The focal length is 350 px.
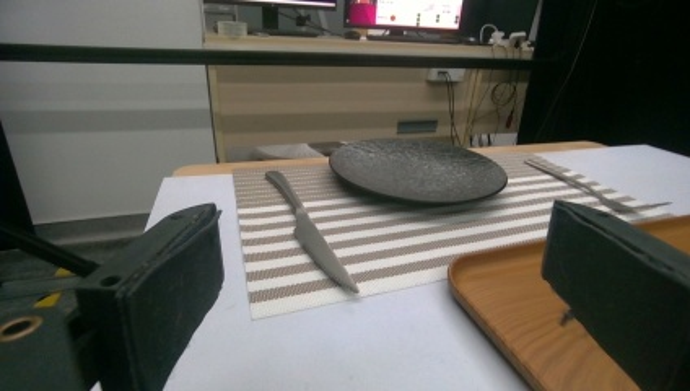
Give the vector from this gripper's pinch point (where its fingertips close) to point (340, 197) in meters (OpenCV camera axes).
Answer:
(-0.015, -0.004, 0.264)

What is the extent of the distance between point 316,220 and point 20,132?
1.337 metres

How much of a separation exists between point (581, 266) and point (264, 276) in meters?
0.212

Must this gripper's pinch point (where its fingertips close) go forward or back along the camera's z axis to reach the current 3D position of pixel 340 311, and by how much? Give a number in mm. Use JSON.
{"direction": "forward", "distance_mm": 113}

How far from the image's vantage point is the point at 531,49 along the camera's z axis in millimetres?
1623

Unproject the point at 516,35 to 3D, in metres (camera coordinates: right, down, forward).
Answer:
(0.825, -0.774, 1.698)

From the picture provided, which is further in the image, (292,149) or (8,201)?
(292,149)

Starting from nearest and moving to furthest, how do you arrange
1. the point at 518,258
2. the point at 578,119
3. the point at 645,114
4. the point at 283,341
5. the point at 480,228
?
the point at 283,341, the point at 518,258, the point at 480,228, the point at 645,114, the point at 578,119

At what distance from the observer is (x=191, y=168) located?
490 millimetres

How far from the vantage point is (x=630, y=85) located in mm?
1343

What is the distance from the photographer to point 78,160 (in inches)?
48.72

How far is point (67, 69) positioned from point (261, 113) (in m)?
0.629

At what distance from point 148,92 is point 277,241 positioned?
3.897ft

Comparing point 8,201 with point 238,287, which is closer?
point 238,287

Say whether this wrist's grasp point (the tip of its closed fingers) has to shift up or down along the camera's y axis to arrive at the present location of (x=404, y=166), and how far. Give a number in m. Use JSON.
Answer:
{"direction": "up", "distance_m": 0.043}

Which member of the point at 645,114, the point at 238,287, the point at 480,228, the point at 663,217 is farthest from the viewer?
the point at 645,114

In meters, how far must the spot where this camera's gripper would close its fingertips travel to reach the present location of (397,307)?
0.139

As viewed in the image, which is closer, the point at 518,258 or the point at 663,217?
the point at 518,258

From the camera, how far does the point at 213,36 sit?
123.4 cm

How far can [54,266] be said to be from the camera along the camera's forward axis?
1.201 metres

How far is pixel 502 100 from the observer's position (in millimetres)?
1755

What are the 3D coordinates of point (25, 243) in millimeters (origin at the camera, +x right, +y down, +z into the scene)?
(-947, 143, 1033)

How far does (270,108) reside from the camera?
142.2 cm

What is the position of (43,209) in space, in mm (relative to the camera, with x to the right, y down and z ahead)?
(-1101, 52, 1271)

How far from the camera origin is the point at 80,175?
1.260 metres

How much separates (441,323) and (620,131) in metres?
1.576

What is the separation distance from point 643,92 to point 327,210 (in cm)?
151.7
